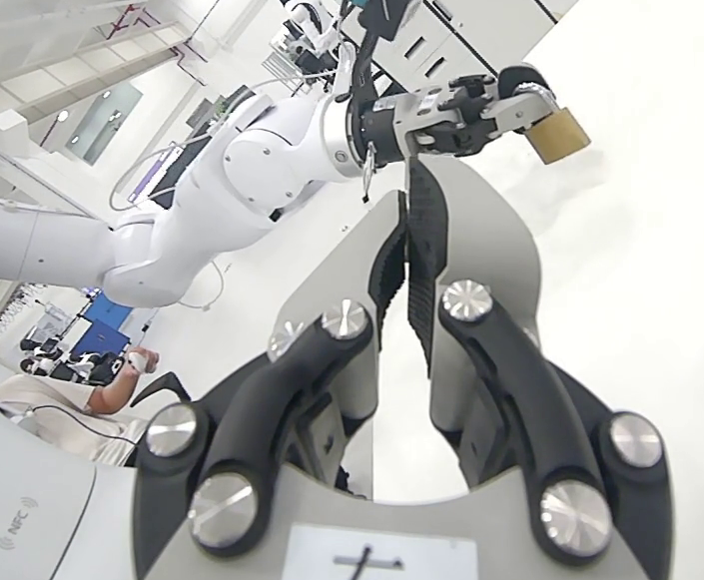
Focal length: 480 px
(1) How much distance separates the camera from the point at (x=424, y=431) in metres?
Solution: 0.384
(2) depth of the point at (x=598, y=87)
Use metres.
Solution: 0.401
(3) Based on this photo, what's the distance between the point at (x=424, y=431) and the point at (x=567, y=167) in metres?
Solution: 0.246
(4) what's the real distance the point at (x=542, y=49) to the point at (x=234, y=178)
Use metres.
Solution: 0.421
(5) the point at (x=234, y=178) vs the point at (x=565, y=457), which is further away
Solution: point at (x=234, y=178)
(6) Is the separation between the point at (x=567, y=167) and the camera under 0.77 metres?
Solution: Yes
